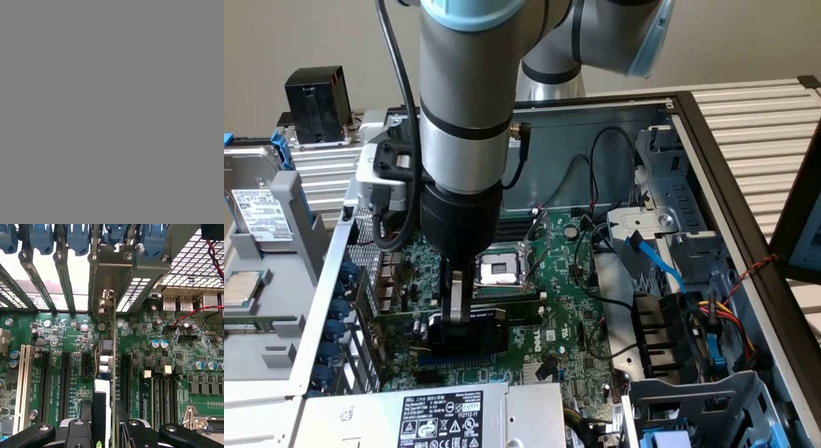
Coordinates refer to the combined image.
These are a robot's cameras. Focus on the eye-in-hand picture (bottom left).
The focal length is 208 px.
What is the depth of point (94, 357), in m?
0.214
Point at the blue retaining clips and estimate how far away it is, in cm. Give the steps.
Pixel: (76, 229)
Edges: (67, 234), (88, 234)
Span in pixels = 88 - 67 = 21 px
Real span ≈ 1.1 cm
Depth = focal length * real span / span in pixels = 208 * 1.1 / 21 = 10.9 cm
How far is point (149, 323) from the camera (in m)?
0.225
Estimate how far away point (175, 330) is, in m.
0.220
